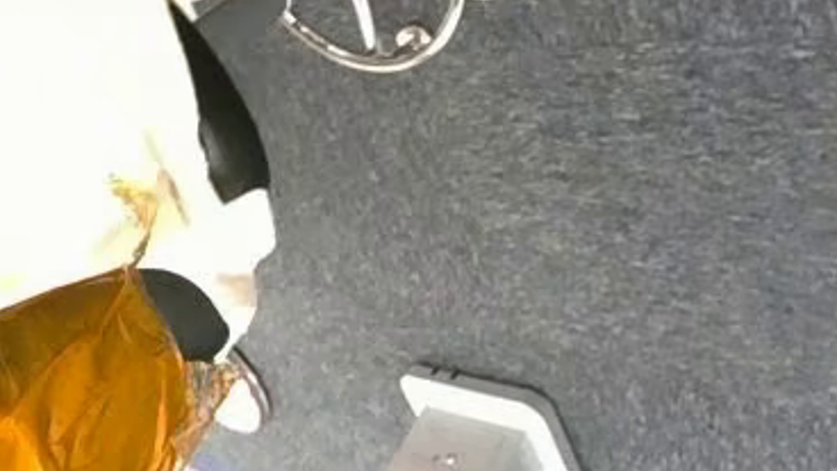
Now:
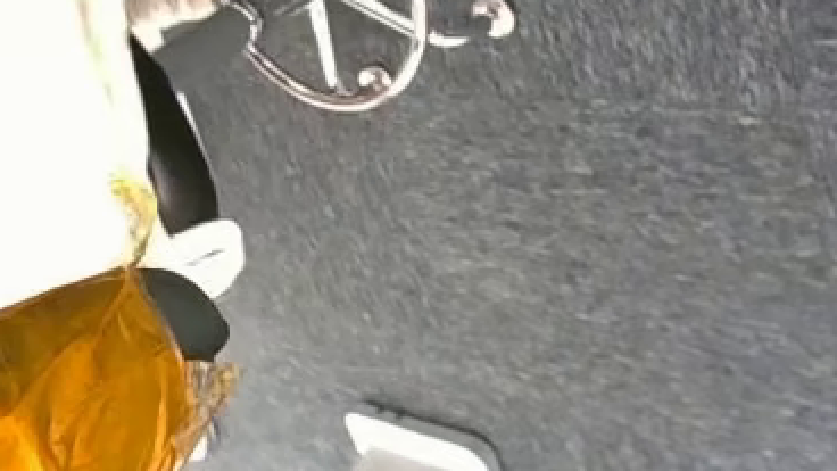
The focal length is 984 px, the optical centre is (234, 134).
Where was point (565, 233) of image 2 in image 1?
[615, 181]
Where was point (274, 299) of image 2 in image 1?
[321, 266]
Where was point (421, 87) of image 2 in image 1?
[461, 43]
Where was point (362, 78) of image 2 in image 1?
[400, 38]
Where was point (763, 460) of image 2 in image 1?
[829, 398]
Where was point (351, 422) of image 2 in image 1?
[406, 384]
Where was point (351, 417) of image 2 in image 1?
[405, 380]
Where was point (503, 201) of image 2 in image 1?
[550, 152]
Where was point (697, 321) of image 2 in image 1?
[755, 261]
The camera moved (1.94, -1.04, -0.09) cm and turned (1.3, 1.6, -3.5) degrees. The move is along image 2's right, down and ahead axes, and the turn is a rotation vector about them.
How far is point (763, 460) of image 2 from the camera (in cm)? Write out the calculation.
Match in image 1: (829, 398)
Lens distortion: too large to triangulate
Depth ≈ 110.3 cm
